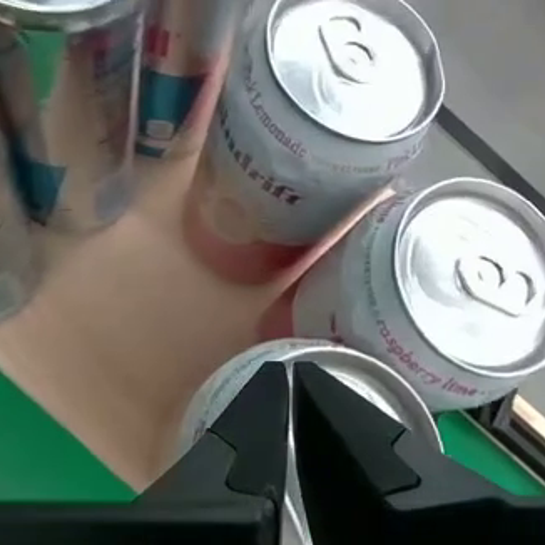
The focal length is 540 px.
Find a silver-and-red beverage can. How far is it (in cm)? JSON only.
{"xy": [330, 99], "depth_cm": 14.8}
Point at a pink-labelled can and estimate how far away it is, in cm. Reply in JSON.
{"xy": [442, 290], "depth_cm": 13.9}
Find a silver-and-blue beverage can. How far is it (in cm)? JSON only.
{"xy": [59, 44], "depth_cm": 12.9}
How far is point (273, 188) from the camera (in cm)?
16.7
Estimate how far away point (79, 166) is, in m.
0.187
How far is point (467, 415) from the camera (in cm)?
42.7
